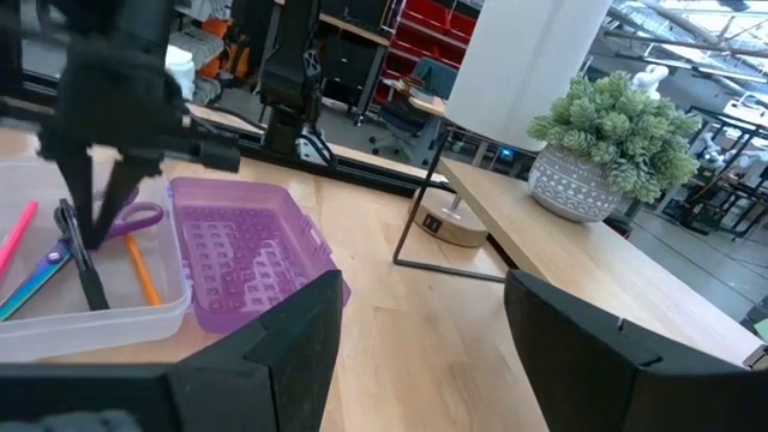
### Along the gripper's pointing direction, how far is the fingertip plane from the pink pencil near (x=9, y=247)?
6.5 inches

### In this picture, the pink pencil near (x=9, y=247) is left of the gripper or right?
Left

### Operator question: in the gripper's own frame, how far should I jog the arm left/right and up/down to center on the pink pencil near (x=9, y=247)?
11.6 inches left, 2.6 inches down

